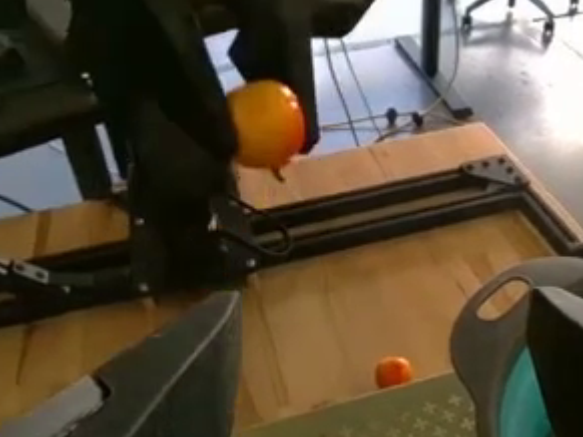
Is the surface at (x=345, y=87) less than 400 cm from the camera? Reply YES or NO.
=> YES
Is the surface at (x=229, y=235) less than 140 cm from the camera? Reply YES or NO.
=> YES
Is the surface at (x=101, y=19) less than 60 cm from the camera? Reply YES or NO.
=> YES
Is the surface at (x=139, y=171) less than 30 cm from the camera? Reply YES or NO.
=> NO
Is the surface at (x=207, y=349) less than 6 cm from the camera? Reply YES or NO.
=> NO
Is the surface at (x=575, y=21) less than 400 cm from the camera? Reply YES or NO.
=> YES
